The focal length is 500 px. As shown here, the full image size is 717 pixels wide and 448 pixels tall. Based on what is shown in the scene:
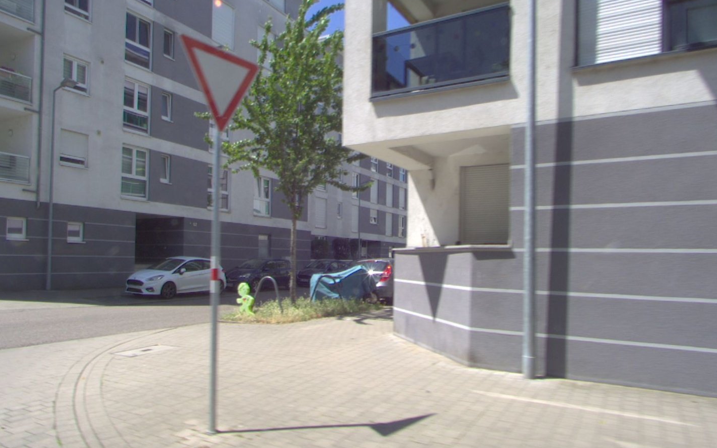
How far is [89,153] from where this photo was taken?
64.5 feet

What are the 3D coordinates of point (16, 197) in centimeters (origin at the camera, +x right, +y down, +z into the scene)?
(-1206, -90, 1713)

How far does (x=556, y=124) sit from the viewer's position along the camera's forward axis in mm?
6190

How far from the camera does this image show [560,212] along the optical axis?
611 cm

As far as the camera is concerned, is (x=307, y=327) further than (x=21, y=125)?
No

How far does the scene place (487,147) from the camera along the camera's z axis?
28.4ft

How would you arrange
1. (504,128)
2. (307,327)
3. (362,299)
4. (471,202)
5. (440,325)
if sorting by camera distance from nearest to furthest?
1. (504,128)
2. (440,325)
3. (471,202)
4. (307,327)
5. (362,299)

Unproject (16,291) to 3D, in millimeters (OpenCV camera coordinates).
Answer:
(-11577, 2191, 16343)

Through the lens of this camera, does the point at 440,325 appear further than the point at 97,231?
No

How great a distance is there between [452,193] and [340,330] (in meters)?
3.30

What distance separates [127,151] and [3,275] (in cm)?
710

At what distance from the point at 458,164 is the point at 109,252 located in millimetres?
16483

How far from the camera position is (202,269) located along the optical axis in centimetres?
1897

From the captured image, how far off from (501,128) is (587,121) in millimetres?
1048

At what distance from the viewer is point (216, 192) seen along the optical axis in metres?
25.8

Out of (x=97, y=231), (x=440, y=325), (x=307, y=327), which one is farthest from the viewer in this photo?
(x=97, y=231)

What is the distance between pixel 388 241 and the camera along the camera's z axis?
4955cm

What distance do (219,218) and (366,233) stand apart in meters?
21.3

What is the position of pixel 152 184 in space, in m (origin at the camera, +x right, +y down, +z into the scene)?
(-9.31, -1.70, 22.21)

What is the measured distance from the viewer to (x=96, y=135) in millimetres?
19921

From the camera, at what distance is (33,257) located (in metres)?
17.6

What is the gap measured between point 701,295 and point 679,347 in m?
0.58

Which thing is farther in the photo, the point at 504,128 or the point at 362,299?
the point at 362,299
